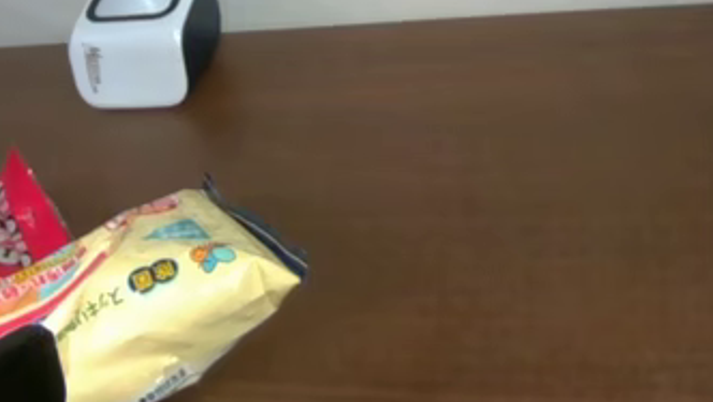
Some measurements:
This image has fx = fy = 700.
Input: Advance the TCP 3 inches along its approach direction: would it remain short of the packet at column 147, row 297? (Y/N)
Output: Y.
Input: how much left or right till im lined up with the packet at column 147, row 297
No need to be exact. Spell it out.
Output: Four inches left.
